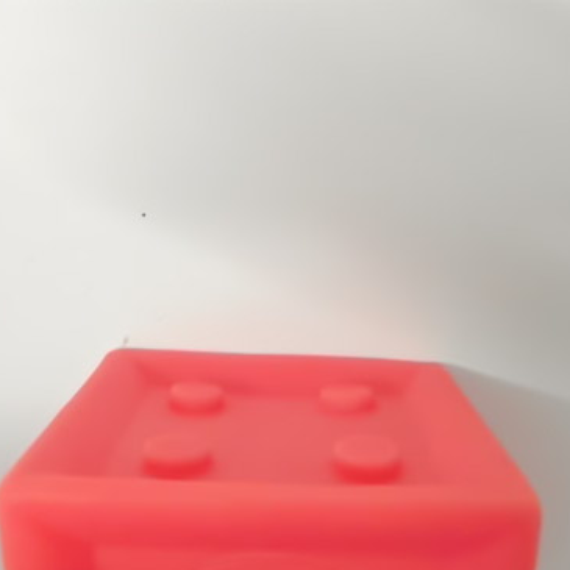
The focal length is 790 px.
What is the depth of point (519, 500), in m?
0.081
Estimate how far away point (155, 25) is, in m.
0.112
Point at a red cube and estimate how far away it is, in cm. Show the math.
Position in the image: (269, 553)
Edges: (3, 549), (534, 549)
Size in the image = 534 - 3 = 531 px
Real size ≈ 5.3 cm
Depth = focal length · real size / size in the image = 790 · 5.3 / 531 = 7.9 cm
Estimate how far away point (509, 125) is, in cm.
11.6
